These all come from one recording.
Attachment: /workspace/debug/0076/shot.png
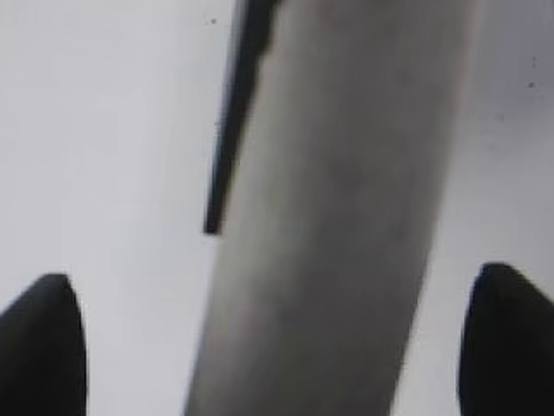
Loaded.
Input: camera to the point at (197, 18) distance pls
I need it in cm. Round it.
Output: 20
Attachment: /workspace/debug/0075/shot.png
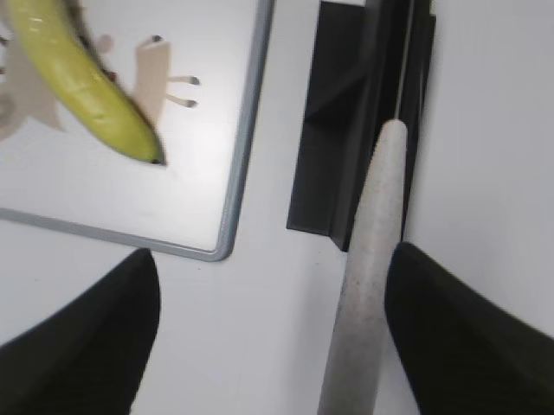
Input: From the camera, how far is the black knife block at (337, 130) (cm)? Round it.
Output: 29
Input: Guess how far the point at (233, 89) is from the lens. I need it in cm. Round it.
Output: 29
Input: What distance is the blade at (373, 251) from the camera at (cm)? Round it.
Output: 15
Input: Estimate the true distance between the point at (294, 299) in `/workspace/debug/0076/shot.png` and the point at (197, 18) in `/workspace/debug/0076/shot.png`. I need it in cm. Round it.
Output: 14
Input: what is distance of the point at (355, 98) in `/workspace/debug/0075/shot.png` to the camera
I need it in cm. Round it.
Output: 22
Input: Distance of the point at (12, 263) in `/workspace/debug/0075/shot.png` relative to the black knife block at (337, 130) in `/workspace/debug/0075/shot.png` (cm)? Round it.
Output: 25
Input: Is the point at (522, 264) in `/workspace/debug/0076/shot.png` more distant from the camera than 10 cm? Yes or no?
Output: yes
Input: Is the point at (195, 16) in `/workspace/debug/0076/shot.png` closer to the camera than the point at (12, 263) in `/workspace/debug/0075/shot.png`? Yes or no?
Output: yes
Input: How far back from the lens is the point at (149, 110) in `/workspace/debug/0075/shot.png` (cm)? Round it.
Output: 30
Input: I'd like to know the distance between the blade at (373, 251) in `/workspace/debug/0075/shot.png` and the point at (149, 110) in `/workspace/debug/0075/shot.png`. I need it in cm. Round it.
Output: 20
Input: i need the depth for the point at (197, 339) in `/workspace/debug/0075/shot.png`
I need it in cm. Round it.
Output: 30
